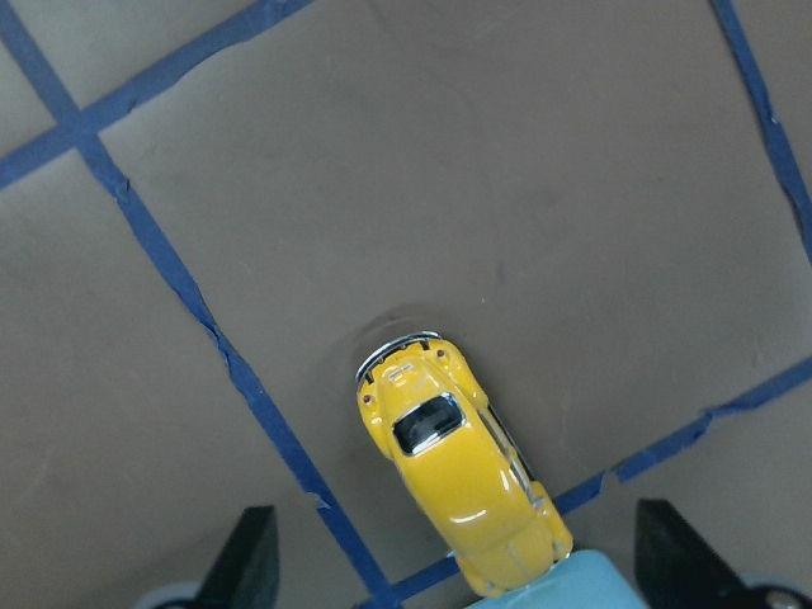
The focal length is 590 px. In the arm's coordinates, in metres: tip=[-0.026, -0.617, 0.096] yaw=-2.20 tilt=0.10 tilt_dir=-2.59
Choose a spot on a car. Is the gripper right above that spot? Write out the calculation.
Car: at (429, 418)
Spot straight below the gripper: (426, 436)
Gap right in the image: about 0.002 m
Gap up in the image: about 0.006 m
Image right, in the arm's axes = (cos(yaw), sin(yaw)) = (cos(-2.20), sin(-2.20)) = (-0.589, -0.808)
Image up, in the arm's axes = (-sin(yaw), cos(yaw)) = (0.808, -0.589)
Move = gap right * image right + gap up * image up = 0.002 * (-0.589, -0.808) + 0.006 * (0.808, -0.589) = (0.004, -0.005) m
Target = tip + move = (-0.026, -0.617) + (0.004, -0.005) = (-0.022, -0.622) m
Distance to move = sqrt(0.004^2 + (-0.005)^2) = 0.006 m
Lined up (within 0.02 m)? 0.006 < 0.02, so yes
